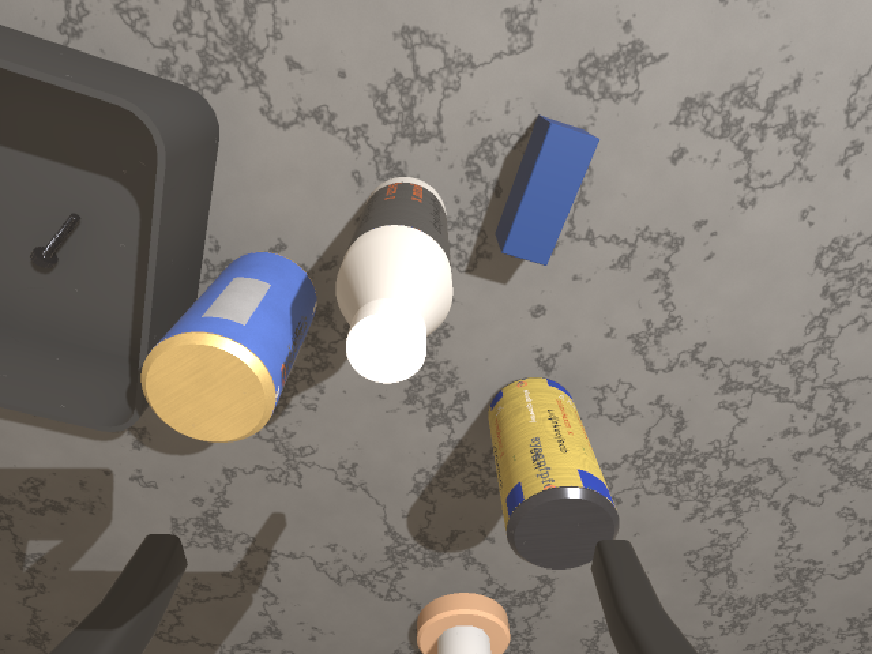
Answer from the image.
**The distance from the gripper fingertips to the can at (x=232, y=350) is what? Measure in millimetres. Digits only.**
160

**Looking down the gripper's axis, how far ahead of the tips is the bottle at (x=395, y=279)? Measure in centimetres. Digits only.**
11.2

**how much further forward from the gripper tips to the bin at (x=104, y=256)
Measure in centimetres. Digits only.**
25.0

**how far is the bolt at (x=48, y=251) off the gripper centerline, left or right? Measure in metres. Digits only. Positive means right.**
-0.237

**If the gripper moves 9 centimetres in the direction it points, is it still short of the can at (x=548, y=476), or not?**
Yep.

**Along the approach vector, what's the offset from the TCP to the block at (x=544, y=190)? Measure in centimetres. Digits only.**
21.8

